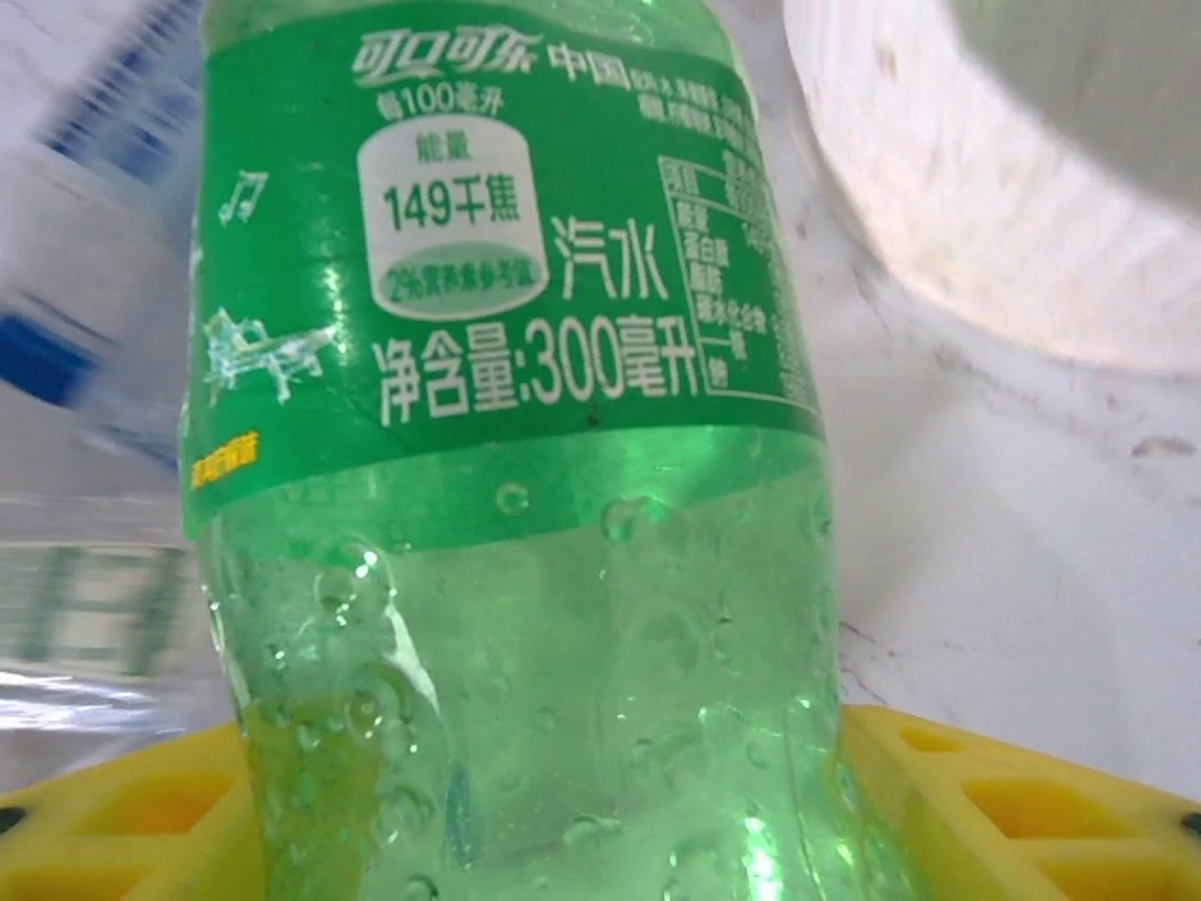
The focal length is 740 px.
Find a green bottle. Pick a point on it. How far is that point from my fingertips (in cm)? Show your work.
Where the fingertips would meet: at (604, 741), depth ≈ 9.3 cm
Green bottle: at (507, 470), depth ≈ 6.2 cm
Forward = object depth - fingertip depth = 6.2 - 9.3 = -3.1 cm
Right of the fingertips ≈ -0.8 cm
Down from the fingertips ≈ -3.5 cm
Total distance = √(forward² + right² + down²) = √((-3.1)² + (-0.8)² + (-3.5)²) = 4.7 cm
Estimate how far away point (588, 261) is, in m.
0.07
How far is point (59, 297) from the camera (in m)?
0.22
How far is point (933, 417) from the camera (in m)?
0.21
